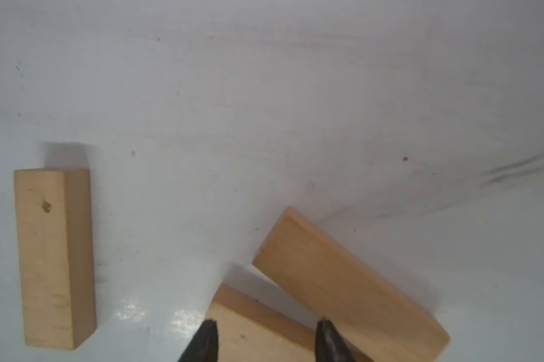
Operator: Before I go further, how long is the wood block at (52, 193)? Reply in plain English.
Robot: I'd put the wood block at (52, 193) at 7.4 cm.
